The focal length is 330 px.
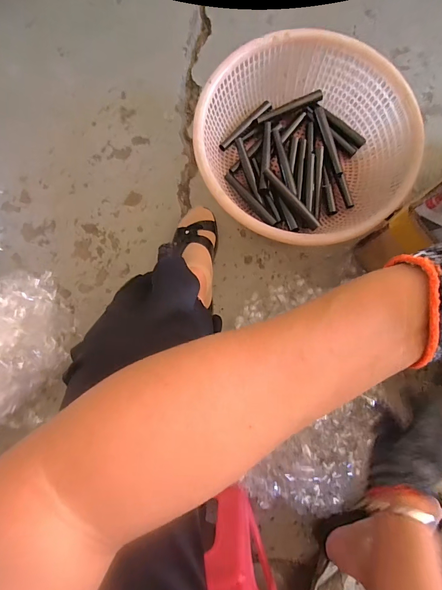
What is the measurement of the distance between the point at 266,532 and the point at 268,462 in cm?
15.9

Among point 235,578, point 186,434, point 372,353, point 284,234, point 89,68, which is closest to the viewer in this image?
point 186,434

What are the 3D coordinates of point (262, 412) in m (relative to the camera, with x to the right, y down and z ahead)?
(0.020, 0.056, 0.159)

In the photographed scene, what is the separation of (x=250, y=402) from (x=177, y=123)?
0.714 meters

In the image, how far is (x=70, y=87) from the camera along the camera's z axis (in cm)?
73.3

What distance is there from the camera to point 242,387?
15.8 cm

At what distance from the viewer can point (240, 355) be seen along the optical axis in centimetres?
16.5

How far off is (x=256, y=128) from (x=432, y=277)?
634mm

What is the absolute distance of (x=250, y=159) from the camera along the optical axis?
0.686m

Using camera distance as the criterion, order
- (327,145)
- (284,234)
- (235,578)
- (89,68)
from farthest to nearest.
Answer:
(89,68) → (327,145) → (284,234) → (235,578)

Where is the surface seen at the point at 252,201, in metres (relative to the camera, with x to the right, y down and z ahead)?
(0.064, -0.190, 0.674)

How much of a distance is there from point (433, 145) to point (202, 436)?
861 millimetres

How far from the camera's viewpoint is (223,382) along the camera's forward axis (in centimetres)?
15.9

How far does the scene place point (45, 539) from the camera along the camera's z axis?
0.129m

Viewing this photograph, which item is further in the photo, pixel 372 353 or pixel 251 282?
pixel 251 282

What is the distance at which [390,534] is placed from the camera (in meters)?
0.324

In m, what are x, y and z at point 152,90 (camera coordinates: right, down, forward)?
(-0.152, -0.452, 0.734)

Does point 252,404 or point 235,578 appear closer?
point 252,404

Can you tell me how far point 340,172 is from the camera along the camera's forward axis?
0.674 metres

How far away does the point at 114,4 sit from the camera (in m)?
0.753

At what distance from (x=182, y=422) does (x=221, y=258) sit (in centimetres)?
55.8

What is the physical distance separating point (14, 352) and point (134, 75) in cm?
63.6

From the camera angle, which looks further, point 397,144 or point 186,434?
point 397,144
